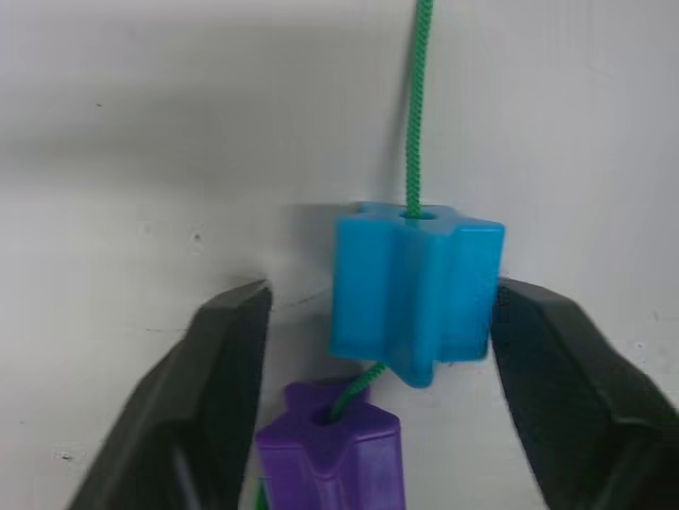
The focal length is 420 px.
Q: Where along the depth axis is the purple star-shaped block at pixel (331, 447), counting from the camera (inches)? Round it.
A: Somewhere near 3in.
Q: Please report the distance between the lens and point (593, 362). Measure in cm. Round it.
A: About 6cm.
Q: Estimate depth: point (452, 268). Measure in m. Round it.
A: Its depth is about 0.08m.
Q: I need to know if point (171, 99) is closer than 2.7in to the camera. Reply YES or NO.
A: NO
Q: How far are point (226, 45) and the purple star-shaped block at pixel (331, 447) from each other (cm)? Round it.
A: Looks like 9cm.
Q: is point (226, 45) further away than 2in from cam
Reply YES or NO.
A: YES
